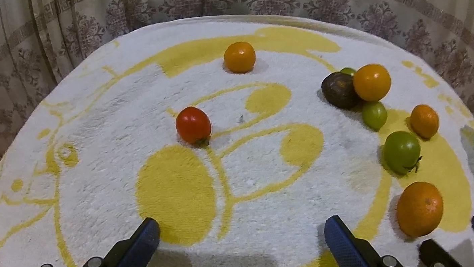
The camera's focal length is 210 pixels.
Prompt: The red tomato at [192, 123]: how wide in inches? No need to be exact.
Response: 1 inch.

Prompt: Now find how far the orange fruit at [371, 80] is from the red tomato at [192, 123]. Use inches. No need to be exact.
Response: 6 inches.

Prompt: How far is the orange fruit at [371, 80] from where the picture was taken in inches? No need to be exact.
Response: 6 inches.

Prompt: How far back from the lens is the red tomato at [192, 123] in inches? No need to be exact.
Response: 5 inches.

